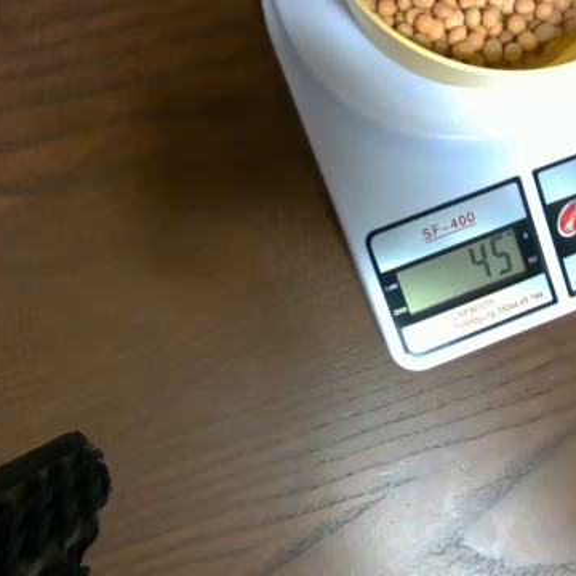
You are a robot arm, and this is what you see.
**Is the scale located at (316,111) on the gripper's line, within 20 mm? Yes or no?**
no

**Along the gripper's pointing direction, how far is the fingertip plane from the scale located at (316,111)?**
143 mm

